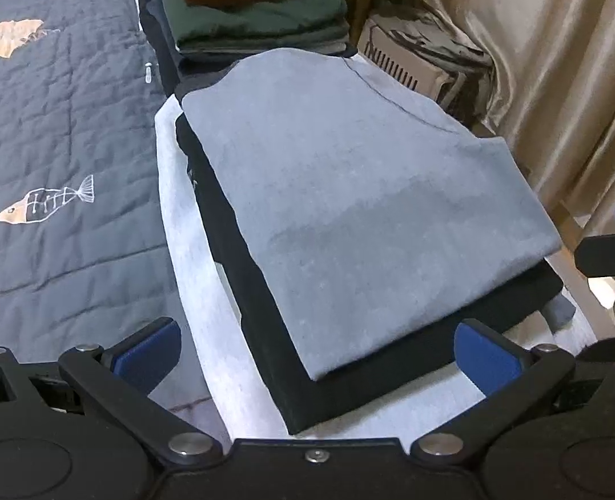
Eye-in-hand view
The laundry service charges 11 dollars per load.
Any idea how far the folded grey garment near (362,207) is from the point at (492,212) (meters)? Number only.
0.103
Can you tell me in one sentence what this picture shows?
A black gripper with blue pads is held above folded clothes stacked on a white surface, next to a dark quilted cover and a beige curtain.
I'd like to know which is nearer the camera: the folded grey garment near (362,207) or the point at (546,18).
folded grey garment near (362,207)
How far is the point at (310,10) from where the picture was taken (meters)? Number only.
0.540
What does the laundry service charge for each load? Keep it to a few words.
11 dollars per load
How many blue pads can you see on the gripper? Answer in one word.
Two
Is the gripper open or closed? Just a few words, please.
It's open.
